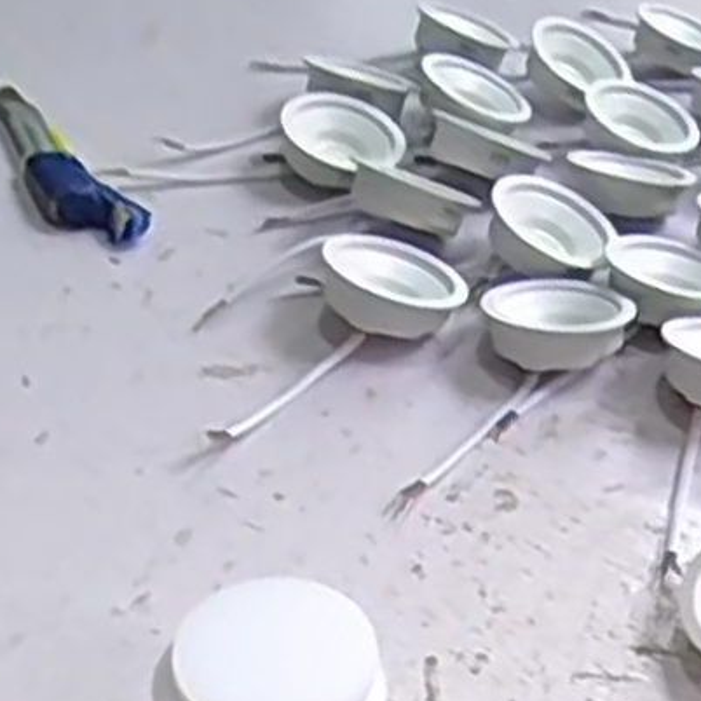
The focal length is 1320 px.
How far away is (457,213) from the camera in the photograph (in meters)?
0.70

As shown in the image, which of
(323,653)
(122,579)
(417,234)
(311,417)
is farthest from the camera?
(417,234)

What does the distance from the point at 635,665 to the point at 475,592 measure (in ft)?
0.23

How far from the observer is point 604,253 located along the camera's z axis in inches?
26.50

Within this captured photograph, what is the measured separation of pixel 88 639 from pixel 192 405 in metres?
0.14

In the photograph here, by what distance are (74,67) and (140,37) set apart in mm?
79

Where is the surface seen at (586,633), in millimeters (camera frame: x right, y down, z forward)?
(90, 109, 495)

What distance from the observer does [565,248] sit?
71.0 centimetres

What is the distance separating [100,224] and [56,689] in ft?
1.06

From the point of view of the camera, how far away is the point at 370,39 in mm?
979

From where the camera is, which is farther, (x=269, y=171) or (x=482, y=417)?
(x=269, y=171)

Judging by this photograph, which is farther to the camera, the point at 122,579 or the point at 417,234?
the point at 417,234

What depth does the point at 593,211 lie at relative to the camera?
0.72 m

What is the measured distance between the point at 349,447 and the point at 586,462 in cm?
10.6

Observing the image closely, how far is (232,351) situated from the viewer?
642 millimetres

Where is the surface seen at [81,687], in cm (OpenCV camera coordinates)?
(-9.6, 12.0, 47.0)

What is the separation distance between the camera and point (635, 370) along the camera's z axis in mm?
638

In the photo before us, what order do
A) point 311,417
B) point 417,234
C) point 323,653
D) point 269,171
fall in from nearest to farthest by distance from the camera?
point 323,653 → point 311,417 → point 417,234 → point 269,171

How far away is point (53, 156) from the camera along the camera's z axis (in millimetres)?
767

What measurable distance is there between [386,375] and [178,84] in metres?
0.34

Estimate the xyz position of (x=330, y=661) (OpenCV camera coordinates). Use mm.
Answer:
(-6, 94, 394)

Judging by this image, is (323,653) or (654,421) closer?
(323,653)

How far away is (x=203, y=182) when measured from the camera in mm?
782
